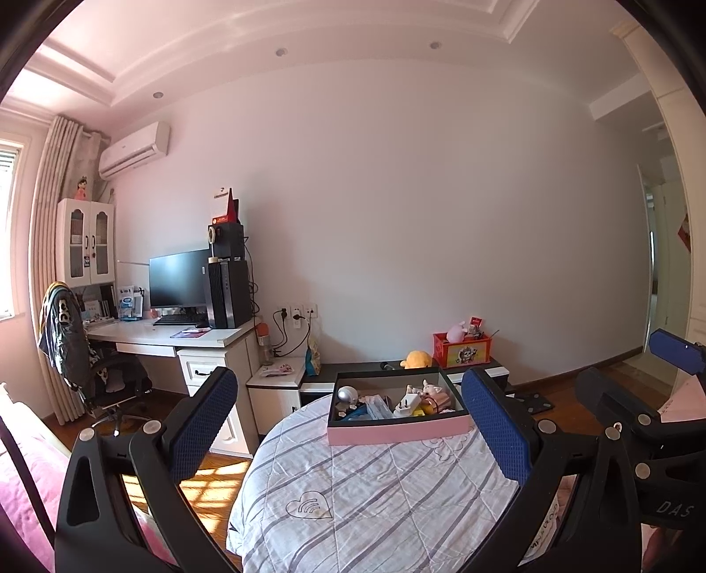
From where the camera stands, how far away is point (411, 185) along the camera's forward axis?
161.4 cm

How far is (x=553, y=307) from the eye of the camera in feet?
5.39

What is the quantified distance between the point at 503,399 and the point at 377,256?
63.07 inches

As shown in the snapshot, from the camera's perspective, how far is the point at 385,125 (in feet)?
5.19

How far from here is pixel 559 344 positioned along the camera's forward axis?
1.67 metres

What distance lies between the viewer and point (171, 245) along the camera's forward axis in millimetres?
1707

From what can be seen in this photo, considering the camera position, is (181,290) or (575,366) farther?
(575,366)

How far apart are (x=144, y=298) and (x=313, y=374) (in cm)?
150.6

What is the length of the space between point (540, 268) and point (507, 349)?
2.115 feet

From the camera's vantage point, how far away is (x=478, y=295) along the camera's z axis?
165.7cm

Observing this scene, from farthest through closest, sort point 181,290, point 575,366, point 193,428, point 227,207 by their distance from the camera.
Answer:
1. point 575,366
2. point 181,290
3. point 227,207
4. point 193,428

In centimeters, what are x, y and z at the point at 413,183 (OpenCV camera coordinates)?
(42.4, -68.9, 161.2)

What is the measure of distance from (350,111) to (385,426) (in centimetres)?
186.1

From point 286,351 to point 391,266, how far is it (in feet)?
2.84

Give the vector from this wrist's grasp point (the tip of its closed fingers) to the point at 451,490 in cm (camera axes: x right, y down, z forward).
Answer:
(16.1, 27.6, 18.4)

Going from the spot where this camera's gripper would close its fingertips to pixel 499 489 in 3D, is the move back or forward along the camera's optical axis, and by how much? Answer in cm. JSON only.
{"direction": "forward", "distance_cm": 15.4}

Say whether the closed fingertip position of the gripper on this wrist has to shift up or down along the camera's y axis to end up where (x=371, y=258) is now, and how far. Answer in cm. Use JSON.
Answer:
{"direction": "up", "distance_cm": 23.2}

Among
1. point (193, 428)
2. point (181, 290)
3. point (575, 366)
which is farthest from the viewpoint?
point (575, 366)

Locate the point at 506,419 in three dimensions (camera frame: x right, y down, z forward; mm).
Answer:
(53, 43, 72)

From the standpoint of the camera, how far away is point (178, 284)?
1556 millimetres

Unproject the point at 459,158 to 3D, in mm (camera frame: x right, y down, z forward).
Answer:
(764, -904, 1583)

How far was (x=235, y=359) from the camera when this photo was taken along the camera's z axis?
50.51 inches

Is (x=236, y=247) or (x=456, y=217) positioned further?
(x=456, y=217)

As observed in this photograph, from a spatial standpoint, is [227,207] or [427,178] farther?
[427,178]

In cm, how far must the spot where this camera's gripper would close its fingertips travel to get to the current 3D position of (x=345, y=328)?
158.7

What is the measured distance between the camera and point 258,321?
5.489ft

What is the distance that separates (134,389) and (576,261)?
338.3 centimetres
